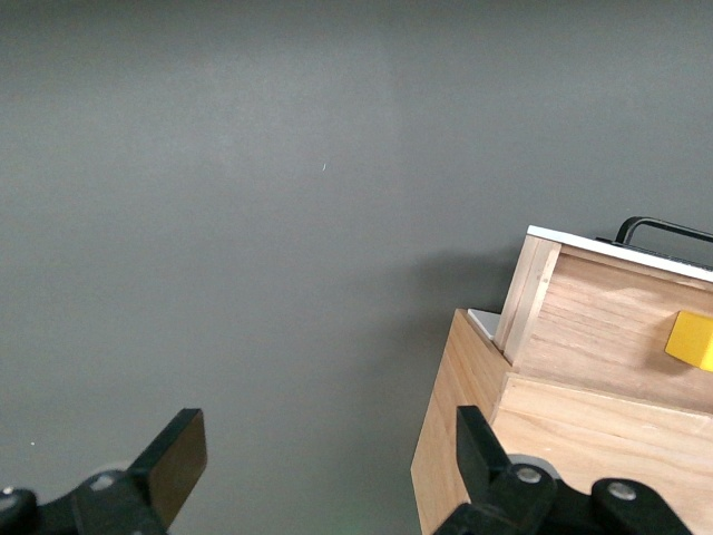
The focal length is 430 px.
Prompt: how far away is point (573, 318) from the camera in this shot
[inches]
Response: about 18in

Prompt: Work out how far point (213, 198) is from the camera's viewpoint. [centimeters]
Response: about 55cm

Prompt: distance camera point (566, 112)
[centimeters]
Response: about 53cm

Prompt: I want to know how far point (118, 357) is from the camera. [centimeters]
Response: about 60cm

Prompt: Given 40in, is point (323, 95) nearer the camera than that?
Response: yes

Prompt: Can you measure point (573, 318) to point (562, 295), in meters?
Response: about 0.03m

